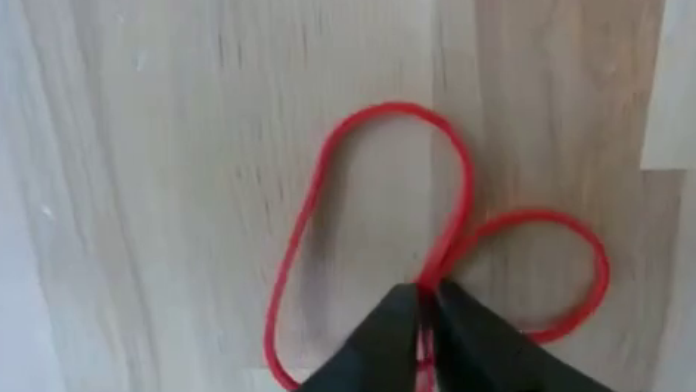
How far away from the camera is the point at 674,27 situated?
0.266 feet

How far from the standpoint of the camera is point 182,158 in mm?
94

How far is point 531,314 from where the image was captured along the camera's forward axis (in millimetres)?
98

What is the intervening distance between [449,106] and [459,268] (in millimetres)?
33

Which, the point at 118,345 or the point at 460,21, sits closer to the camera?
the point at 460,21

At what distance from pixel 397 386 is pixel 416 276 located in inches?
1.58

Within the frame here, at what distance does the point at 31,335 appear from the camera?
0.351ft

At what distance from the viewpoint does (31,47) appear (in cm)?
9.0

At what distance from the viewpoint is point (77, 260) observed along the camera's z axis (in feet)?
0.332

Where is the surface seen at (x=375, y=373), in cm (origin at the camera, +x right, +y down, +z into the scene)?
(0.4, 2.4, 6.2)

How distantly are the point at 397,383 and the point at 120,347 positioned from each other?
0.074 meters

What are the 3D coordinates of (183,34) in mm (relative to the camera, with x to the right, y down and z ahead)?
(-29, -28, 87)

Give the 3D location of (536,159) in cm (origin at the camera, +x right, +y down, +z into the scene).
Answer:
(3.6, -0.7, 8.9)

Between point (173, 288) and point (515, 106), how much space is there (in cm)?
7.8

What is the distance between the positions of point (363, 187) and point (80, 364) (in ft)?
0.249

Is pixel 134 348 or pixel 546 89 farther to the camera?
pixel 134 348

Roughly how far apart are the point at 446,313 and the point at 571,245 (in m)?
0.031

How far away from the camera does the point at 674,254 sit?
0.092 metres

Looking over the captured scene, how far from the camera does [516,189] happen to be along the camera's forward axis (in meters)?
0.091

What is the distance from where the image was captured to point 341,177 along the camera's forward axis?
0.304 feet
